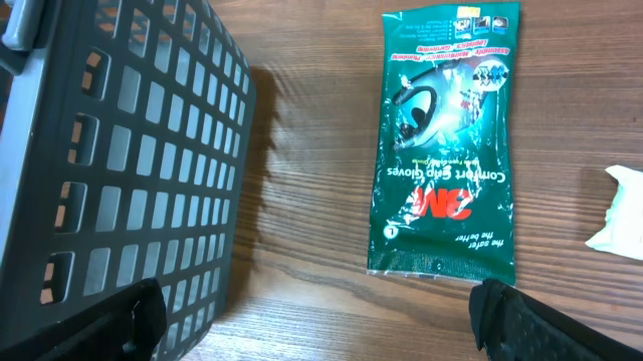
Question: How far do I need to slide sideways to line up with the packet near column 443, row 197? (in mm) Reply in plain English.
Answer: In the left-right direction, the packet near column 443, row 197 is displaced from the claw by 124 mm to the right.

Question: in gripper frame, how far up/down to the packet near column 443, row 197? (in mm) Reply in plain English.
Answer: In the gripper's frame, the vertical correction needed to align with the packet near column 443, row 197 is 88 mm down.

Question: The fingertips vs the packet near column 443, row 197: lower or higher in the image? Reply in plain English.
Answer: In the image, the fingertips appear lower than the packet near column 443, row 197.

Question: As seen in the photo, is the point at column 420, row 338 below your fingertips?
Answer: Yes.

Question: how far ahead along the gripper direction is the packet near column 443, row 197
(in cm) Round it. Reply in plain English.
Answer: Along the tool axis, the packet near column 443, row 197 sits beyond the tool tip by 22 cm.

